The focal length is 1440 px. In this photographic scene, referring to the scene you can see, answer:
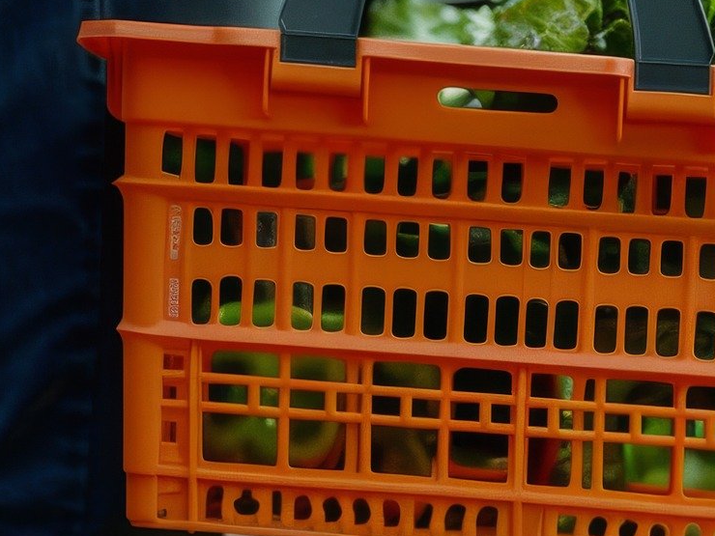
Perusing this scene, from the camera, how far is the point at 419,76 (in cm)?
81

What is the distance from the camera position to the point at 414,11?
1.27 meters

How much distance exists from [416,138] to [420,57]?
2.0 inches

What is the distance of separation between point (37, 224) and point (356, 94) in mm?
314

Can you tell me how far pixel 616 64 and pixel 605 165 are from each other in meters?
0.07

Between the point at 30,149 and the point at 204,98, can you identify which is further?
the point at 30,149

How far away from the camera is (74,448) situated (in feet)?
3.42

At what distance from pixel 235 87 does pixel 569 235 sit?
0.75 ft

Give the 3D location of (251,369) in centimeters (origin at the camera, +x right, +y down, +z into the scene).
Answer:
(-7, 6, 94)

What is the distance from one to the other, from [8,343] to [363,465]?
1.00ft

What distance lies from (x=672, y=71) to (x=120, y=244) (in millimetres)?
435

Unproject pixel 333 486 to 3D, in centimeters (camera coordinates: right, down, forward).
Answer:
(-1, 13, 89)

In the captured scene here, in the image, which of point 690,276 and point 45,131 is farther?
point 45,131

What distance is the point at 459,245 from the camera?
33.3 inches

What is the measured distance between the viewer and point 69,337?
3.38 ft

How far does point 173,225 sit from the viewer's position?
0.87 metres

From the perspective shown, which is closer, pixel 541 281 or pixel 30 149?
pixel 541 281

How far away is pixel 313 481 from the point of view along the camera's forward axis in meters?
0.89

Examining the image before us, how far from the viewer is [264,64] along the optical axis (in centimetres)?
82

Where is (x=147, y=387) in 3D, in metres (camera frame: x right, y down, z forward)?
(-0.12, 0.07, 0.89)

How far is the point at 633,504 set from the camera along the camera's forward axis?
857mm
